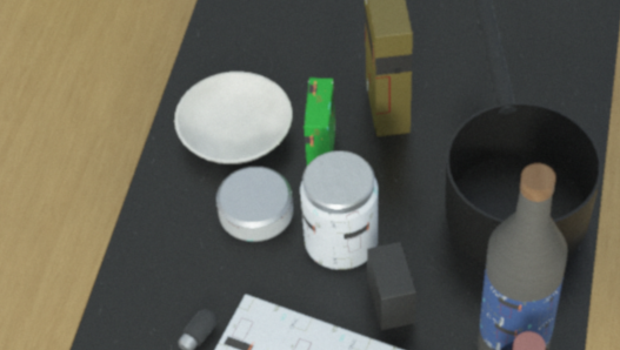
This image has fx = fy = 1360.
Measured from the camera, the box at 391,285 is 1.42 m away.
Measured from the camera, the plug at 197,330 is 1.45 m away.
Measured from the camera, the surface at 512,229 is 1.26 m away.
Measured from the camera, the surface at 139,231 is 1.56 m away.
